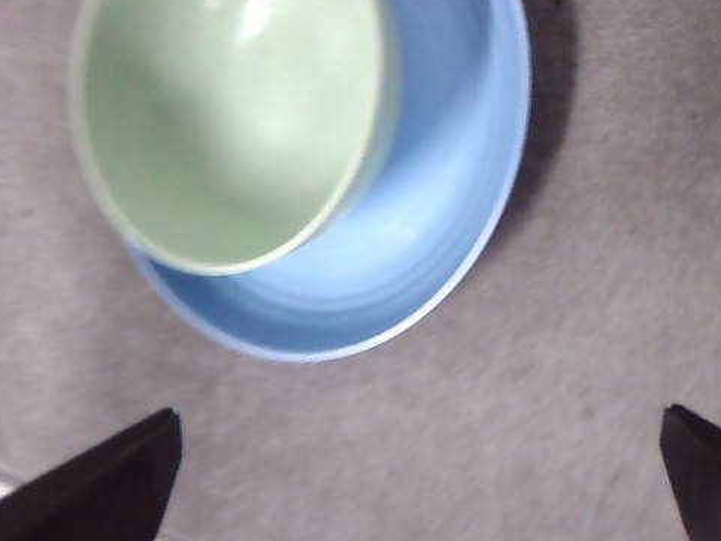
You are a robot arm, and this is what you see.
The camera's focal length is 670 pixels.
Getting the TCP in line with the plate at 453,103 takes 0.012m right and 0.037m up.
The distance from the fingertips to the bowl at 229,82 is 0.226m.
The plate at 453,103 lies ahead of the gripper tips, along the gripper axis, by 0.158m.
